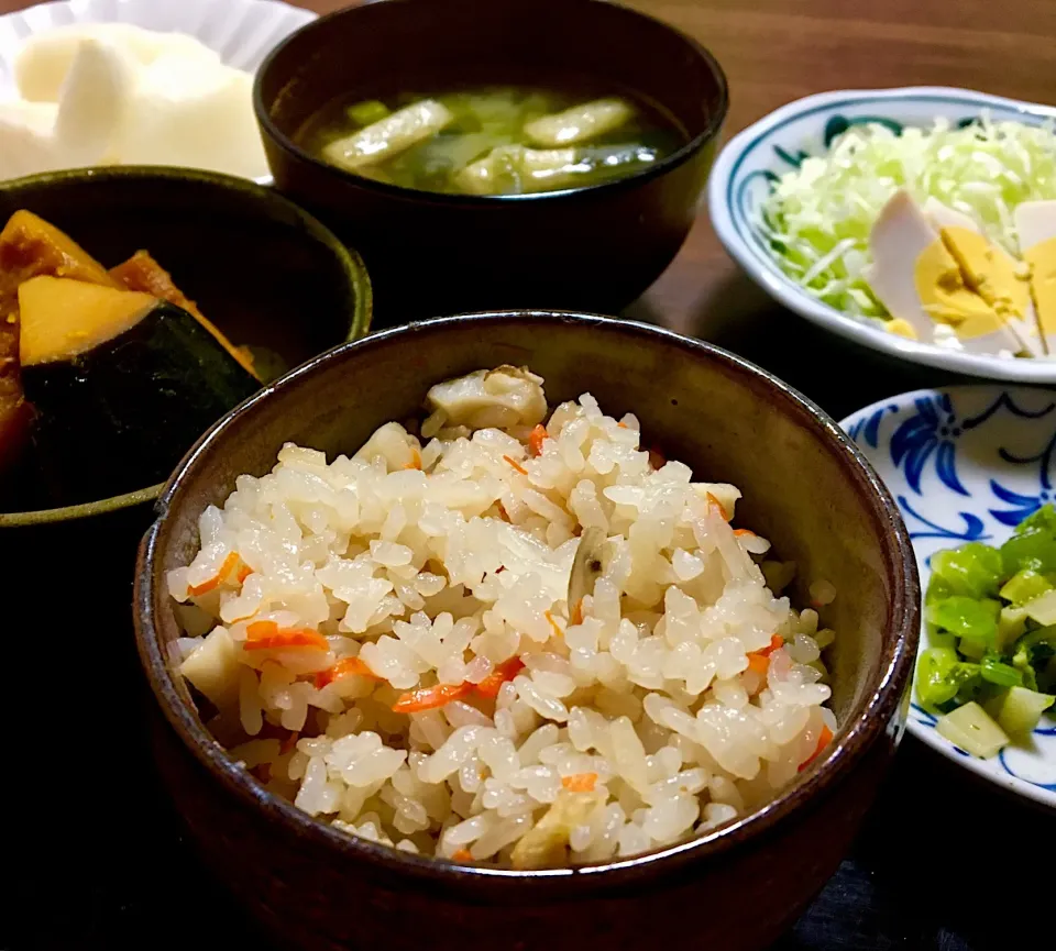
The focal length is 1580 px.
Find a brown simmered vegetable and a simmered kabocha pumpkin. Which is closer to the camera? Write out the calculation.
Brown simmered vegetable: at (171, 292), depth ≈ 32.7 cm
Simmered kabocha pumpkin: at (117, 385), depth ≈ 29.0 cm
Compare the depths: 29.0 < 32.7
Closer to the camera: simmered kabocha pumpkin
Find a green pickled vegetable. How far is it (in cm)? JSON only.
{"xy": [967, 618], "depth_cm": 32.1}
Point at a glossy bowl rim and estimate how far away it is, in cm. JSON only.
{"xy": [606, 871], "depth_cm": 20.2}
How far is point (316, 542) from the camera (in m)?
0.257
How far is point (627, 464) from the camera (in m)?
0.267
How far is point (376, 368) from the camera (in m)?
0.277
